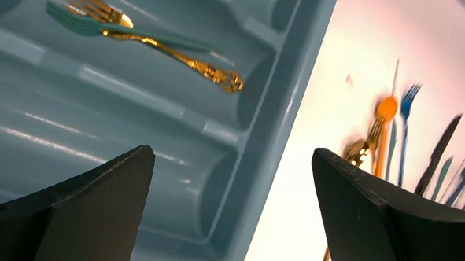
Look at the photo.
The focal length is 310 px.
<question>Would panning the wrist camera slightly left bring the teal utensil at pixel (x=85, y=26) nearer the image centre?</question>
<answer>Yes</answer>
<question>A point further along the ray from the gold fork at pixel (x=82, y=1) past the orange spoon at pixel (x=387, y=108) lies on which side of the orange spoon at pixel (x=387, y=108), left or right?</question>
<answer>Right</answer>
<question>If you average the pixel positions of the gold fork at pixel (x=82, y=1) and the orange spoon at pixel (x=387, y=108), is the result to the right or left of the gold fork at pixel (x=82, y=1)?</question>
<answer>Right</answer>
<question>If the frame stays fixed, which way must the picture move to put the teal utensil at pixel (x=85, y=26) in the centre, right or left?</question>
<answer>Right</answer>
